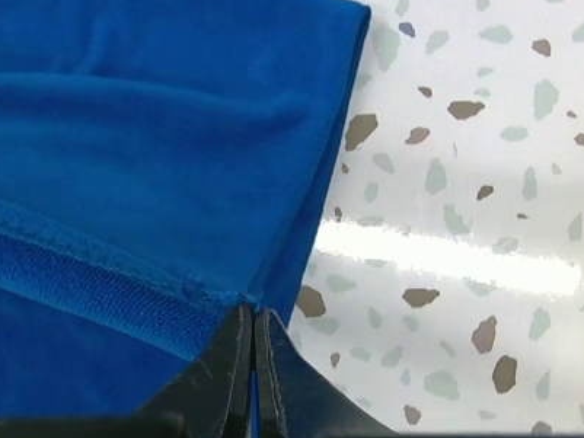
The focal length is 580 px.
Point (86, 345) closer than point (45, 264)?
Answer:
no
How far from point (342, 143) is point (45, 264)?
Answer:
roughly 19.8 cm
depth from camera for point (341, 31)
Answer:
Somewhere near 33.5 cm.
